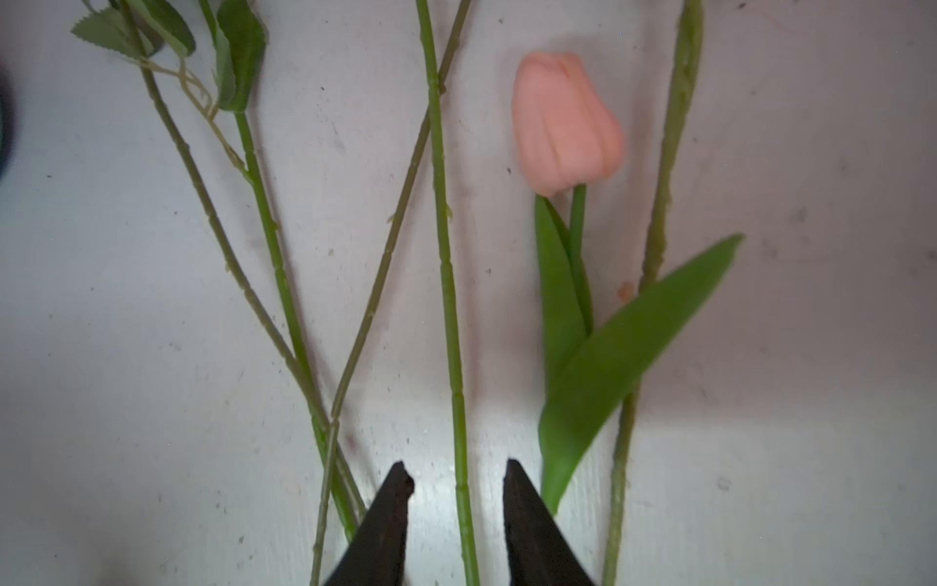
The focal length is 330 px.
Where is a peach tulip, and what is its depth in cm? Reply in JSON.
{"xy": [567, 131], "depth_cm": 11.1}
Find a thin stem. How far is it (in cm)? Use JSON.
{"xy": [463, 499], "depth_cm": 14.6}
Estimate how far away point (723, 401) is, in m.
0.127
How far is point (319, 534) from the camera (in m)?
0.161
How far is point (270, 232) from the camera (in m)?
0.164
